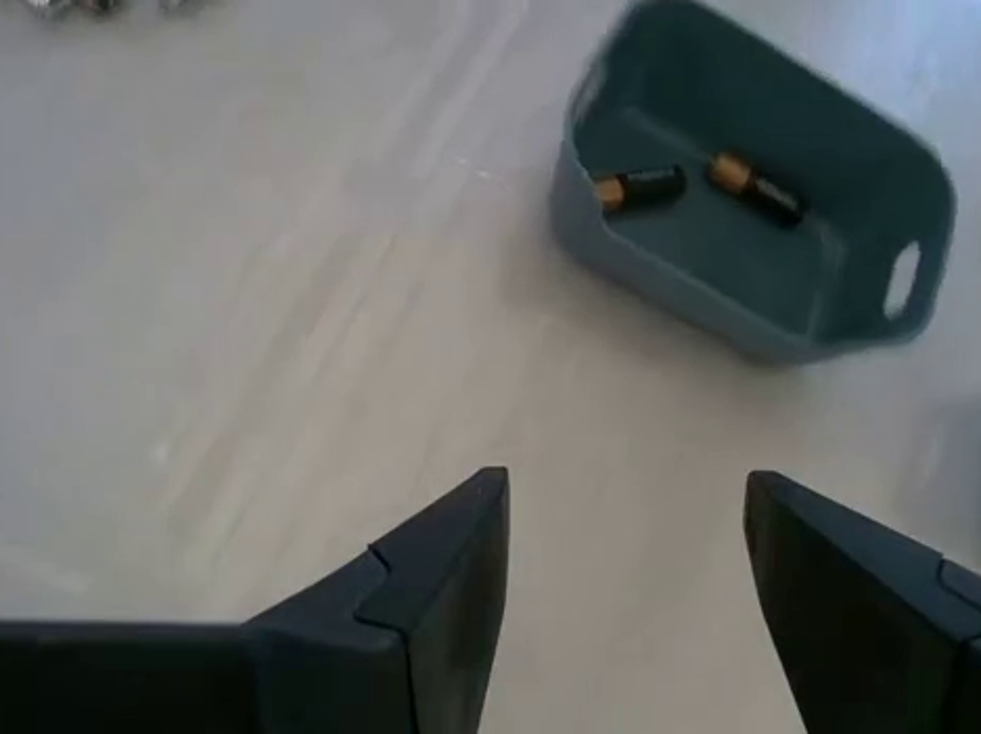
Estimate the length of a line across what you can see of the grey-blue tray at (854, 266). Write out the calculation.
Actual size ≈ 11.2 cm
Edge pixels: (685, 319), (823, 80)
Size in the image = √((823 − 685)² + (319 − 80)²) = 276 px
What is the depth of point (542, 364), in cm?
27.3
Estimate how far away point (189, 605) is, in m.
0.218
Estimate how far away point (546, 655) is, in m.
0.243
